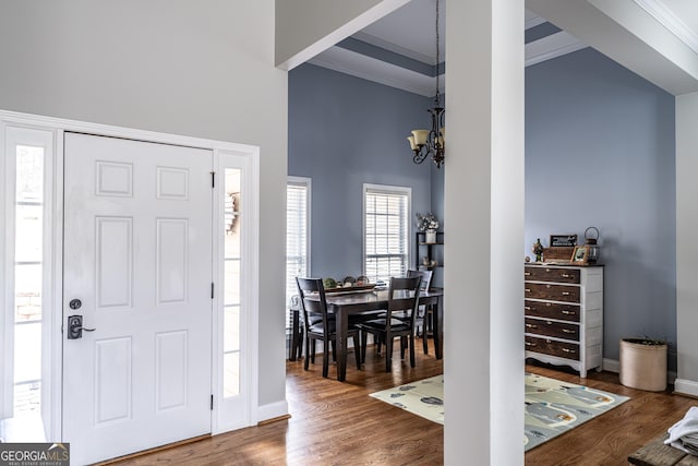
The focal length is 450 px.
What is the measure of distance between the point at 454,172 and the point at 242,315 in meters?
2.10

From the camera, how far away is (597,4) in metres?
2.86

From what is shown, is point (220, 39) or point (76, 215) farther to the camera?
point (220, 39)

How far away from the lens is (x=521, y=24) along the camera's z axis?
2.04 metres

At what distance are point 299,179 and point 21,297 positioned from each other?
11.0 ft

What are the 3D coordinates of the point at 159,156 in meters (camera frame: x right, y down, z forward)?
(-1.29, -0.52, 3.08)

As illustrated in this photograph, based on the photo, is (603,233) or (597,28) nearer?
(597,28)

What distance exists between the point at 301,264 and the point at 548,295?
288 cm

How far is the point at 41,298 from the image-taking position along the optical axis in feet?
8.79

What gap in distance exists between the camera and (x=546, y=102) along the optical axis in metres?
5.62

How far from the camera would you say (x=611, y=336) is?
4996 millimetres

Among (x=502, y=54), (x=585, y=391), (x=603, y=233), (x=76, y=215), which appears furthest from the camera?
(x=603, y=233)

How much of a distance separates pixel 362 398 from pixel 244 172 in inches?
86.9

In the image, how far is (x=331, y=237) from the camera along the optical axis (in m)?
5.87

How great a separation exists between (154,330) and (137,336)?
109mm

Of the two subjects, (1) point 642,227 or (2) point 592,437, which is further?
(1) point 642,227

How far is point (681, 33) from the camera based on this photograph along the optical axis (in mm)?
3811

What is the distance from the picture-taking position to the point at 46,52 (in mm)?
2668

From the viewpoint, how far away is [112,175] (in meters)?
2.91

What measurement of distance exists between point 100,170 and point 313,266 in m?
3.16

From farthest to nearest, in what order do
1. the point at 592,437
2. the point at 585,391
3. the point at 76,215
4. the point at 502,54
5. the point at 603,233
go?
the point at 603,233 → the point at 585,391 → the point at 592,437 → the point at 76,215 → the point at 502,54

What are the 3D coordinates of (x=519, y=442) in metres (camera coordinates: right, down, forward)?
(0.74, 0.90, 1.95)

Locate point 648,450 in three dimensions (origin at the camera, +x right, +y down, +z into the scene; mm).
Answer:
(1379, 999, 2084)
